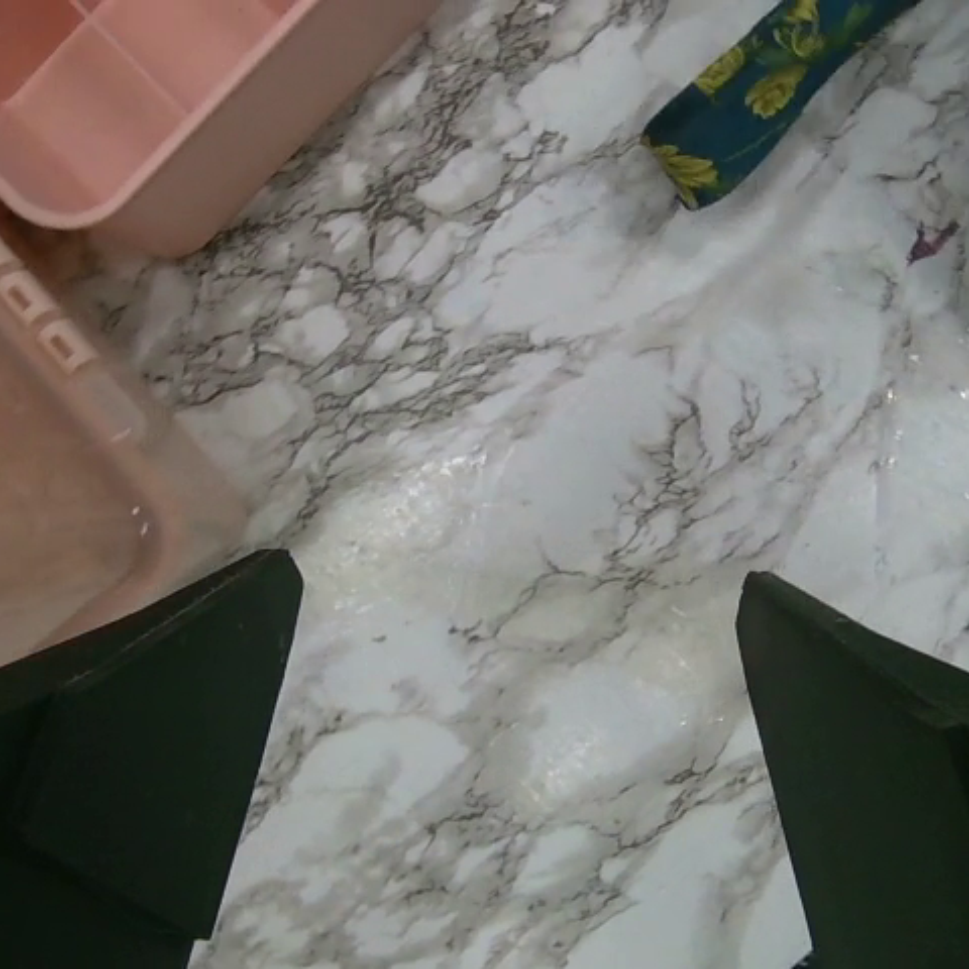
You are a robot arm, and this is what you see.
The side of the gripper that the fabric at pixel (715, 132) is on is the right.
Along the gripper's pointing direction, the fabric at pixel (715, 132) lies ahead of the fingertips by 23 centimeters.
